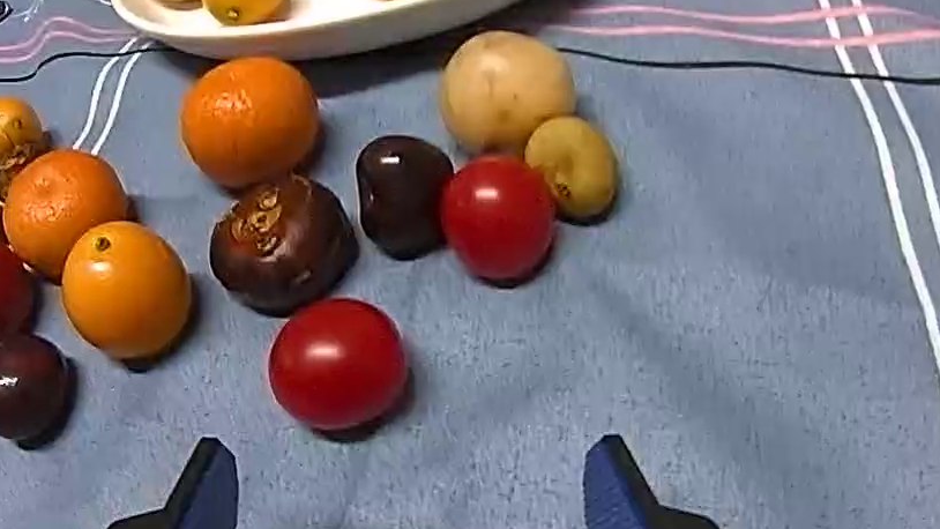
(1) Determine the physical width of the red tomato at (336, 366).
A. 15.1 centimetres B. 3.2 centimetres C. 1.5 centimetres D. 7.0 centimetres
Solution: B.
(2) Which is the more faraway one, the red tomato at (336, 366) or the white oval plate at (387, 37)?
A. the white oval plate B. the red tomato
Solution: A.
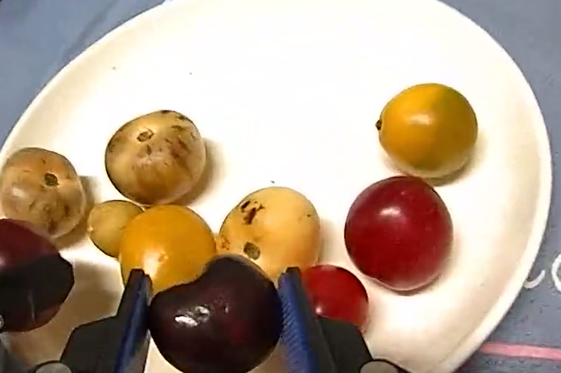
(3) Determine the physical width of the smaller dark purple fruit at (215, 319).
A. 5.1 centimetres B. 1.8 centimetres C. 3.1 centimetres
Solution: C.
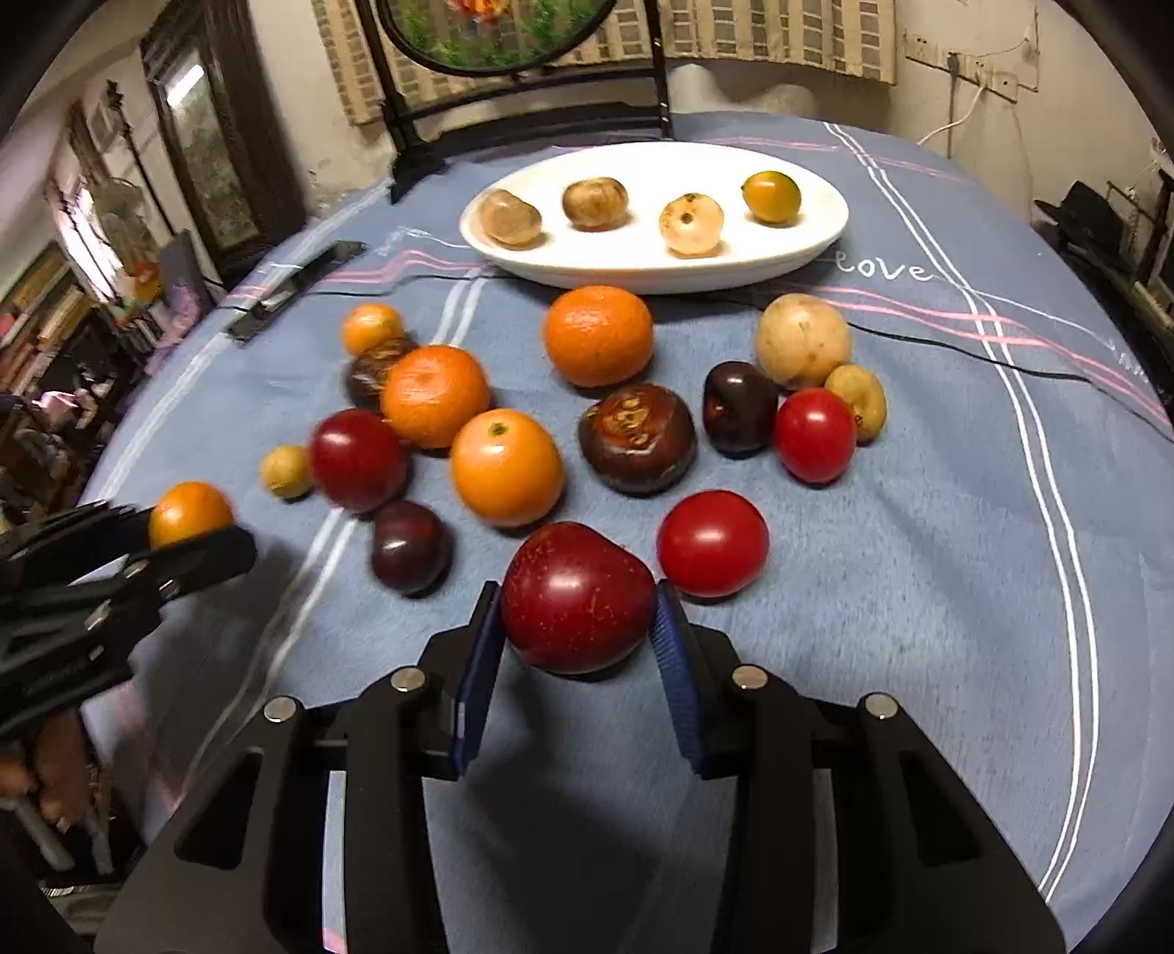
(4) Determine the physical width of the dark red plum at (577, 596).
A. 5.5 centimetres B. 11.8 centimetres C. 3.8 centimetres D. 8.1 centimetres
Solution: C.
